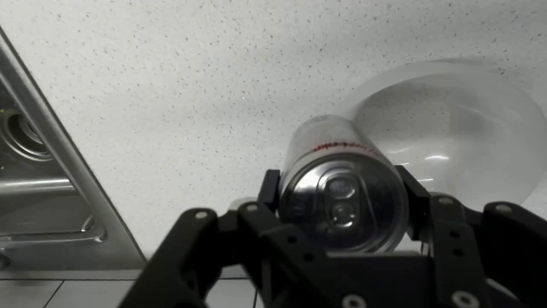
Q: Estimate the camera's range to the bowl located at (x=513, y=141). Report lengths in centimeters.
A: 33.6cm
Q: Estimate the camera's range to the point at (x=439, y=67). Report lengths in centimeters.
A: 29.4cm
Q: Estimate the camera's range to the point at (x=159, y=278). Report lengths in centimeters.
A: 8.7cm
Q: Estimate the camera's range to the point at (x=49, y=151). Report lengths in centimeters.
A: 42.3cm
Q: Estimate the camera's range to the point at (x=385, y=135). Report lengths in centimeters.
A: 36.1cm
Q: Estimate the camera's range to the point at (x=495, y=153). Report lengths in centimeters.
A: 35.4cm
